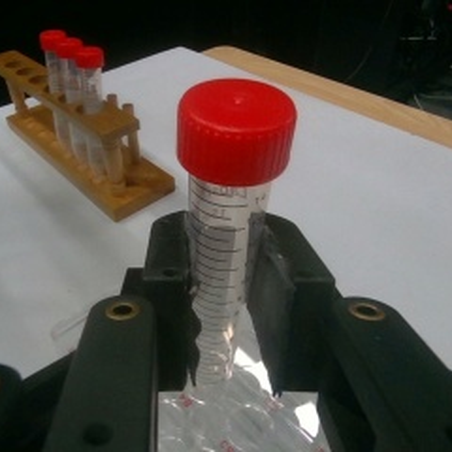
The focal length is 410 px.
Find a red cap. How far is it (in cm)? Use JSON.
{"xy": [238, 113], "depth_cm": 5.6}
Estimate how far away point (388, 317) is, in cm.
6.8
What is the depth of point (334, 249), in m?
0.314
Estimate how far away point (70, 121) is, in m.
0.330
